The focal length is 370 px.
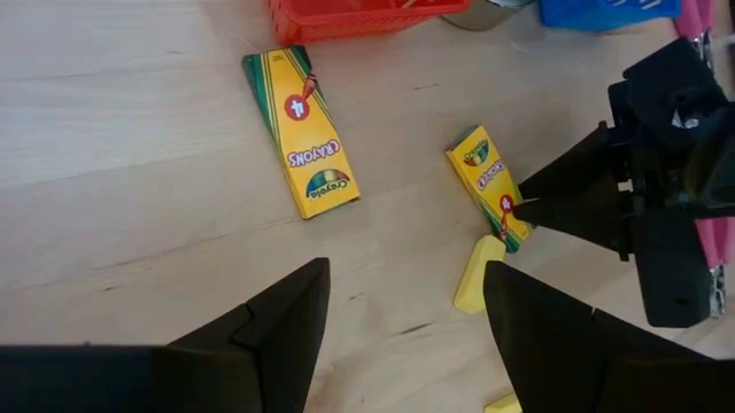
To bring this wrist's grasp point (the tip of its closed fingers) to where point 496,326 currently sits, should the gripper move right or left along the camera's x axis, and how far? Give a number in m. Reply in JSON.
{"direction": "right", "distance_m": 0.023}

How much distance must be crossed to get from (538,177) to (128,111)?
27.1 centimetres

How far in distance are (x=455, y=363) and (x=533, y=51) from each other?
268 millimetres

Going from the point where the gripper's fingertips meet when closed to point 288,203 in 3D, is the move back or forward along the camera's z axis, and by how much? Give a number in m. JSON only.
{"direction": "forward", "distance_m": 0.116}

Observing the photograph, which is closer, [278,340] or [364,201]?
[278,340]

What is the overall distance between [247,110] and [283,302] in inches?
6.65

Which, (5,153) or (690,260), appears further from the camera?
(690,260)

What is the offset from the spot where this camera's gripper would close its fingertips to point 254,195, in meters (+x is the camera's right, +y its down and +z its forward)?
(-0.078, -0.028, 0.107)

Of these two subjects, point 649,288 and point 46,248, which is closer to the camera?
point 46,248

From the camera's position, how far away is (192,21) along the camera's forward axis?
0.204 meters

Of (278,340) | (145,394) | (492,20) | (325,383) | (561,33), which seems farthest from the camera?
(561,33)

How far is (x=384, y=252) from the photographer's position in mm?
253

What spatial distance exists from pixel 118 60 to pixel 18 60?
0.039 metres

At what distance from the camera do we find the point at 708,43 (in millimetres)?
448

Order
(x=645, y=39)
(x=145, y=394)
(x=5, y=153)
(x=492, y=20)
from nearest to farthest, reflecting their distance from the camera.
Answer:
(x=145, y=394)
(x=5, y=153)
(x=492, y=20)
(x=645, y=39)

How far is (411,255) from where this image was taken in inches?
10.33

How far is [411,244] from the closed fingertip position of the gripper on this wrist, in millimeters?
154

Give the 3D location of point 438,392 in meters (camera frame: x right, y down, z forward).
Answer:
(0.049, 0.133, 0.270)

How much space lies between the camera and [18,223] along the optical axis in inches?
6.68

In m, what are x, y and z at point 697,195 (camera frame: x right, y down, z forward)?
(0.175, -0.008, 0.197)

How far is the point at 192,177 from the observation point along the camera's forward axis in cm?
20.2

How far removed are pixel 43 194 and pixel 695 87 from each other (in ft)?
1.051

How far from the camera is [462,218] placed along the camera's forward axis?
0.283 metres

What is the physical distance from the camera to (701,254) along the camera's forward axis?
0.194 metres

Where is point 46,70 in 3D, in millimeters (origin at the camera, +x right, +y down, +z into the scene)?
(-155, -67, 176)

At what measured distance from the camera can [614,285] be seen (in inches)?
14.33

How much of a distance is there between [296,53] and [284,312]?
18.6cm
